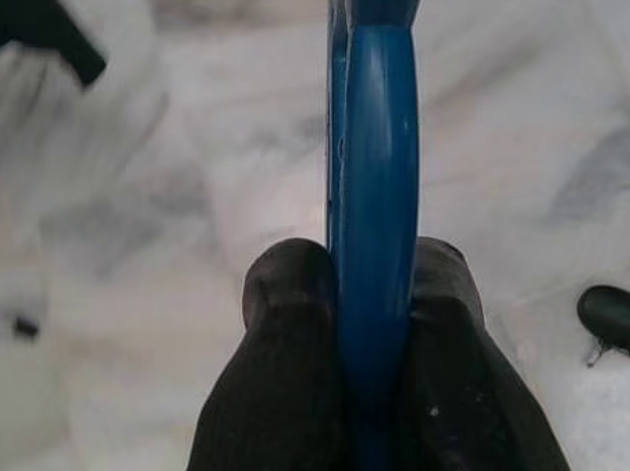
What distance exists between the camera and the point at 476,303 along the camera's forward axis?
0.256 feet

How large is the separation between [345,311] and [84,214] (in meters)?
0.804

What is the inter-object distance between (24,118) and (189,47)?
0.926 ft

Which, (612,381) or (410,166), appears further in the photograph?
(612,381)

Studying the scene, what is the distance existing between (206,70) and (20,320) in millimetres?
445

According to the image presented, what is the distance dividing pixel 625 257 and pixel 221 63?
0.609 meters

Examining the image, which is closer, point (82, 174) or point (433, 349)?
point (433, 349)

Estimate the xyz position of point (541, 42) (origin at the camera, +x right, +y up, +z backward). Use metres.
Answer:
(0.312, 0.266, -0.775)

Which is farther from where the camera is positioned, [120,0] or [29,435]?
[120,0]

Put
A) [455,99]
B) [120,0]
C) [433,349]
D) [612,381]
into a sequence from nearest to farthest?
1. [433,349]
2. [612,381]
3. [455,99]
4. [120,0]

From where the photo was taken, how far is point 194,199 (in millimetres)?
773

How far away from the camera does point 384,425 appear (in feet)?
0.218

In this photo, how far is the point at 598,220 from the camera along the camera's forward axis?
683 mm

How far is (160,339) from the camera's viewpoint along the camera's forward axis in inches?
28.30

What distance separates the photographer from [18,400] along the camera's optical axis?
2.414 ft

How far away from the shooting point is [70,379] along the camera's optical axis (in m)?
0.727

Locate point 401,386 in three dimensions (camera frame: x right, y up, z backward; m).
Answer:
(0.010, -0.018, -0.065)

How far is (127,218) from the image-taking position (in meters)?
0.782

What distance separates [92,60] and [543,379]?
0.669m

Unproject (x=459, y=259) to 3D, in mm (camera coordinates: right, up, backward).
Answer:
(23, -4, -90)

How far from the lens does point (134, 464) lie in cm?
67.9

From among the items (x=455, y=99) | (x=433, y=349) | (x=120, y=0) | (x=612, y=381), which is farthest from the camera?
(x=120, y=0)

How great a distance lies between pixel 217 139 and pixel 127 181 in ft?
0.475
